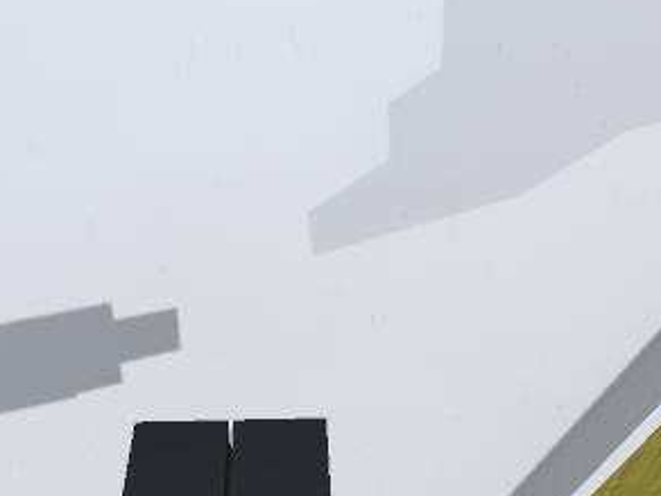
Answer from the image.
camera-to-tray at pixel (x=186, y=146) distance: 4.9 inches
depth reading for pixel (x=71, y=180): 4.8 inches
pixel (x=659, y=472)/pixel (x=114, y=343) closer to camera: Pixel (x=114, y=343)
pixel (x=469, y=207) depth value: 5.9 inches
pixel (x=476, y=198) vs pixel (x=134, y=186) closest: Pixel (x=134, y=186)
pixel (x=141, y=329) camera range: 5.7 inches
